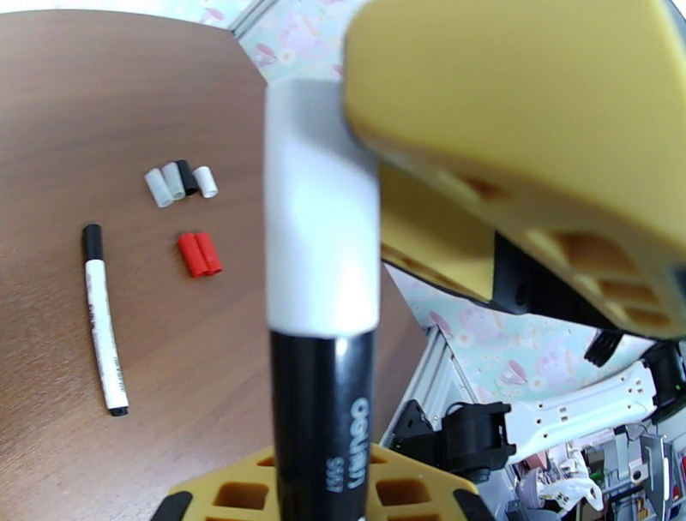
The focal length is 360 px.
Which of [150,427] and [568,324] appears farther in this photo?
[568,324]

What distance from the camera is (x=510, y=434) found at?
30.5 centimetres

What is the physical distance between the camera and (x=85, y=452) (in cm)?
17.1

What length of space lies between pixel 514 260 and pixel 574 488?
875mm

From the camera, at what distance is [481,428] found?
1.034ft

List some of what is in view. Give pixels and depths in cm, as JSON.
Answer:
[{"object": "black-barrelled pen", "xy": [321, 411], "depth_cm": 4.7}]

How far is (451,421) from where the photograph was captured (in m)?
0.334

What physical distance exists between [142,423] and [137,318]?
0.081 m

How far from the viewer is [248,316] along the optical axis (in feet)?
1.096

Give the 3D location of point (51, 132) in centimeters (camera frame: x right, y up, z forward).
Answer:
(-25.1, 12.8, 23.2)

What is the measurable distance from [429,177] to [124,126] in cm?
37.6

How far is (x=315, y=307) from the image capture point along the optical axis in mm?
46

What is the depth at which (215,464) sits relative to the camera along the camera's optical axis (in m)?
0.240

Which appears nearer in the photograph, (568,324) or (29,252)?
(29,252)

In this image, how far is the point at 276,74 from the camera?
64.2 centimetres

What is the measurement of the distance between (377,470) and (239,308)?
0.278m

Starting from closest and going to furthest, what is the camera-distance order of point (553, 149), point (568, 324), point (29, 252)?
1. point (553, 149)
2. point (29, 252)
3. point (568, 324)

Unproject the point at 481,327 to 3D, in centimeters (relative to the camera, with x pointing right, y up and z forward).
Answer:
(28.8, -10.2, 62.0)
